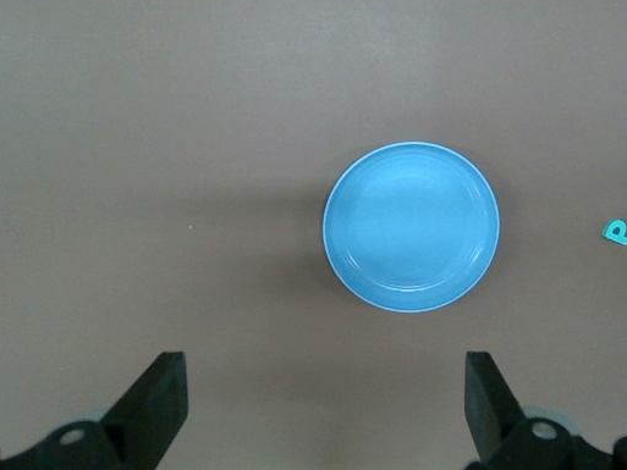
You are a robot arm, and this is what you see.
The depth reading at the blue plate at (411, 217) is 54 cm.
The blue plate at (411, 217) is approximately 19 cm in width.
